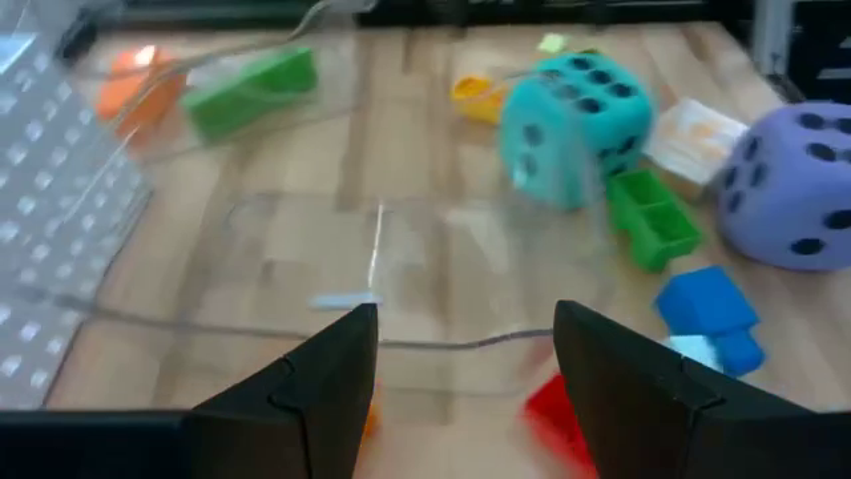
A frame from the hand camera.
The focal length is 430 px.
Prompt: Would a block dropped immediately to the image-left of the teal die at pixel (x=573, y=113) crowd the space between the teal die at pixel (x=573, y=113) and the purple die at pixel (x=791, y=186)?
Response: no

Prompt: Pushed sideways the long way to the frame's border, which border does the purple die at pixel (x=791, y=186) hit, left or right?
Response: left

Prompt: If pixel rows were numbered from the bottom of the photo upward, which of the purple die at pixel (x=791, y=186) or the teal die at pixel (x=573, y=113) would sit on a lower-numbered row?
Response: the purple die

